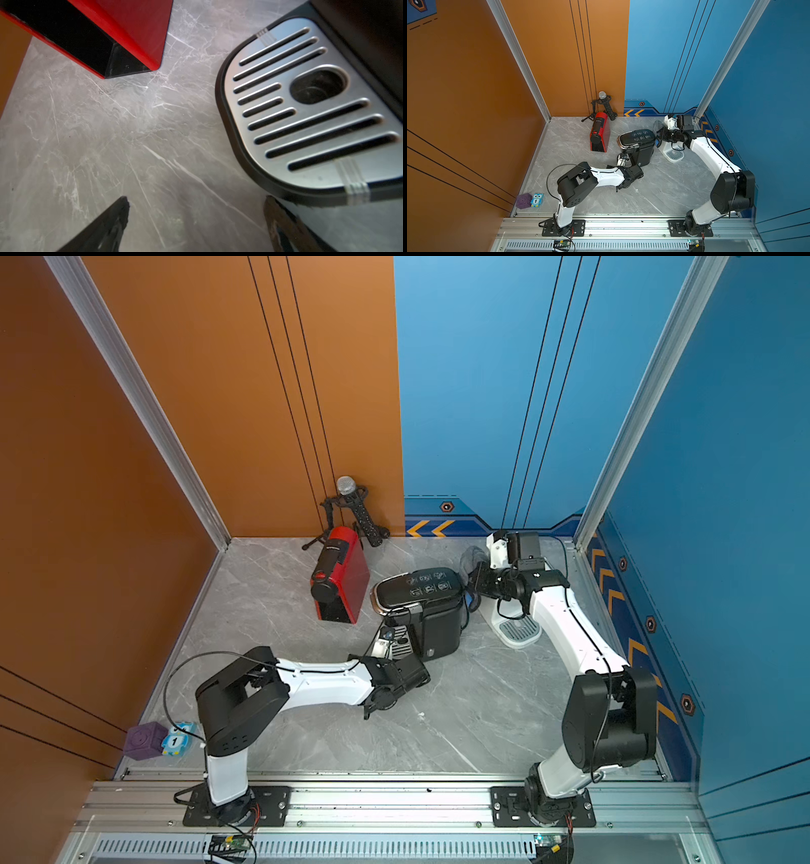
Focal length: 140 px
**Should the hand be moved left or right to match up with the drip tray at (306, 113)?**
For the drip tray at (306, 113), it's right.

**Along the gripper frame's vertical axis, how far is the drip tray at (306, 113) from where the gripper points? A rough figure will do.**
It's 6 cm up.

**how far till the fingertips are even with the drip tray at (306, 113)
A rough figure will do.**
Something like 1 cm.

